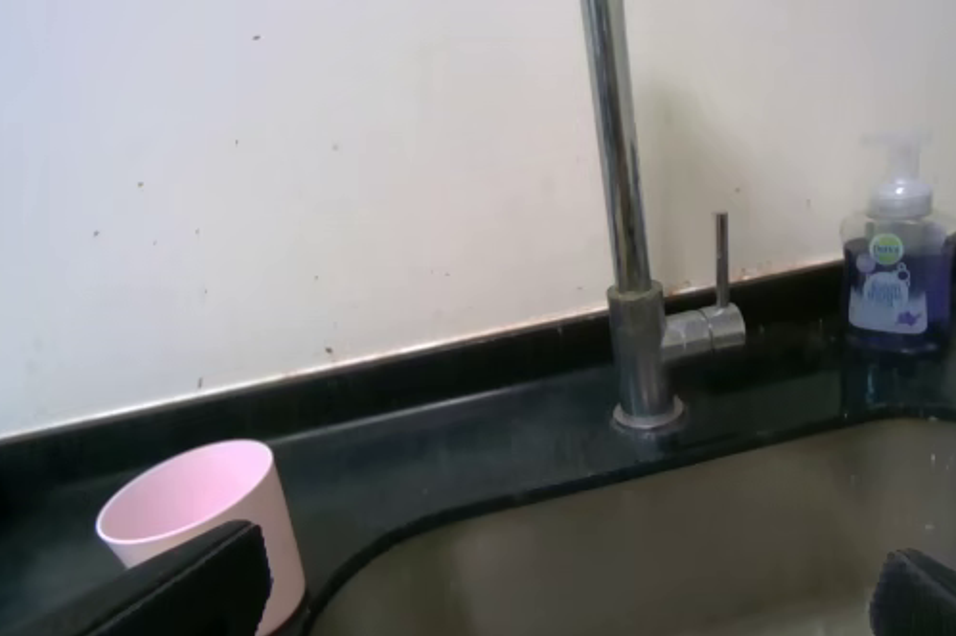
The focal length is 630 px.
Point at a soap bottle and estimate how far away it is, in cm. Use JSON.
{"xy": [899, 238], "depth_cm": 48.4}
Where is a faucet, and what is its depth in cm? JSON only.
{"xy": [656, 338], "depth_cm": 42.4}
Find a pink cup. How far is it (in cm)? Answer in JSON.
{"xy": [213, 487], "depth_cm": 33.1}
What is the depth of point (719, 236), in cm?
43.8
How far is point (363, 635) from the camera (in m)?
0.35
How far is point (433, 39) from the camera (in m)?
0.43
